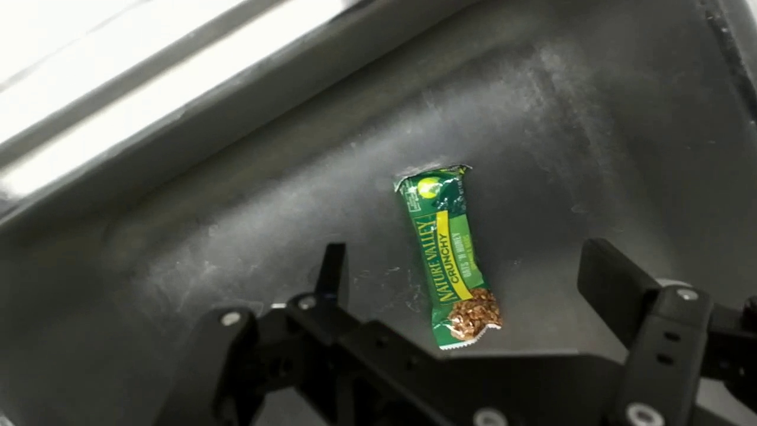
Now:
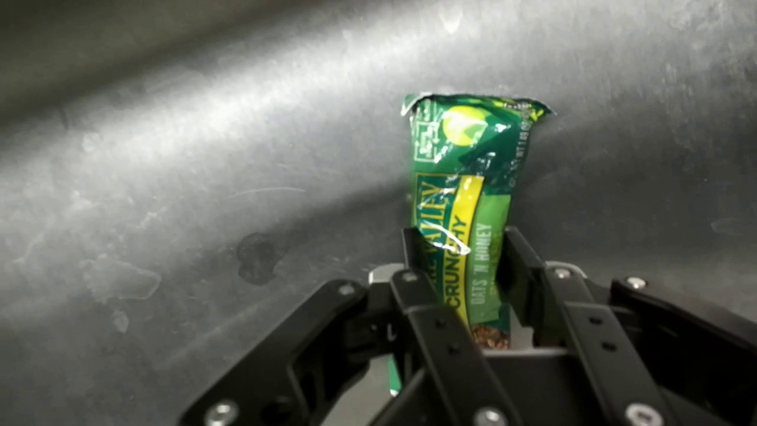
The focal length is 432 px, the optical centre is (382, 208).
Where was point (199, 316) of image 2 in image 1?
hidden
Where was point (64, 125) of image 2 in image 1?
[197, 223]
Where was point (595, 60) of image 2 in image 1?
[487, 134]
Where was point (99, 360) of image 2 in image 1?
hidden
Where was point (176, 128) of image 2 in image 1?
[263, 212]
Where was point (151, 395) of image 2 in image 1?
hidden
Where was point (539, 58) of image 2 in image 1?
[458, 138]
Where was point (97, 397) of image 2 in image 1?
hidden
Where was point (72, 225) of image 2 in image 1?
[206, 282]
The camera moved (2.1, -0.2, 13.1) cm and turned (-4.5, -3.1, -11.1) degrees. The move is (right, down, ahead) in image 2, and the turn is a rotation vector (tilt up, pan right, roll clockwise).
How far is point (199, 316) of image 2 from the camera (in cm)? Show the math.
Same point in image 1: hidden, so can't triangulate
Depth: about 19.9 cm
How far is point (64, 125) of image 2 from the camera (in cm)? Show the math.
Same point in image 1: (197, 223)
Lens distortion: small
Without the rotation = (197, 223) rotated by (4.5, 3.1, 11.1) degrees = (227, 156)
Parallax in x = 227 - 64 = 163 px
Pixels from centre = 227 - 382 = -155 px
Depth = (focal length * move right - pixels from centre * move ahead) / parallax = (432 * 2.1 - (-155) * 13.1) / 163 = (907.2 - (-2030.5)) / 163 = 2937.7 / 163 = 18.0 cm
